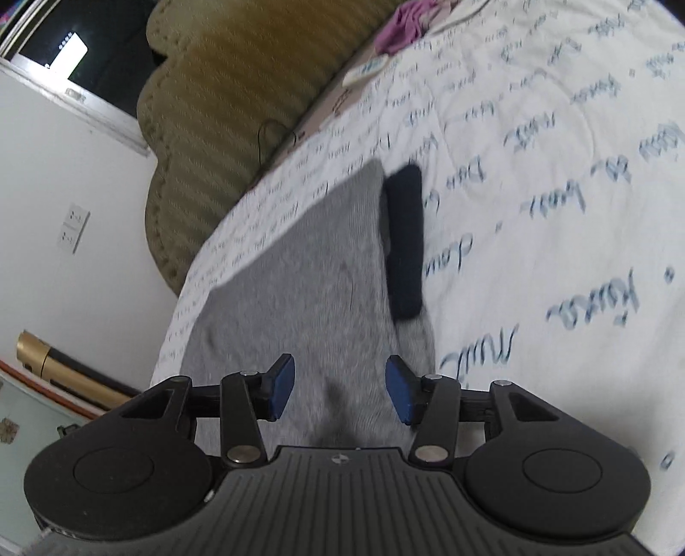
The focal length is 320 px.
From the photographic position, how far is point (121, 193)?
876mm

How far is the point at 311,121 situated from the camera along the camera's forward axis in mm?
888

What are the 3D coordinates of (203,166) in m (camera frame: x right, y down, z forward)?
(-0.450, -0.400, 0.926)

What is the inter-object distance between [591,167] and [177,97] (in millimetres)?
1116

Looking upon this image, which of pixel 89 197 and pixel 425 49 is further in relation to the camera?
pixel 89 197

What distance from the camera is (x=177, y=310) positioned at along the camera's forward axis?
75.1 cm

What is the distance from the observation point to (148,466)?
0.151 ft

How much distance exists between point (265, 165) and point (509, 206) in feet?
3.256

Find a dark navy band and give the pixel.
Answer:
(405,243)

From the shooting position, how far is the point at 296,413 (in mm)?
201

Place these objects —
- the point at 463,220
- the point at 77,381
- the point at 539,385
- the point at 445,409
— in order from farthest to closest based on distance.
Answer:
the point at 77,381
the point at 463,220
the point at 539,385
the point at 445,409

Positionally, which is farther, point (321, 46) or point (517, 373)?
point (321, 46)

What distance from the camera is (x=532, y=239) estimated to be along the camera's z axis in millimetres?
135

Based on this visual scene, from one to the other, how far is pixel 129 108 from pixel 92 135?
0.166 m

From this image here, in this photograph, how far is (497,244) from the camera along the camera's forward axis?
15.3cm

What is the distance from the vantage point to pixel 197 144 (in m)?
0.895

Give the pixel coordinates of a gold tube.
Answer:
[64,367]

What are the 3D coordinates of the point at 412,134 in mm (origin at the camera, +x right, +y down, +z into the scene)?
(70, -148, 276)

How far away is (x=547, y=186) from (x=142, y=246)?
114.0 centimetres
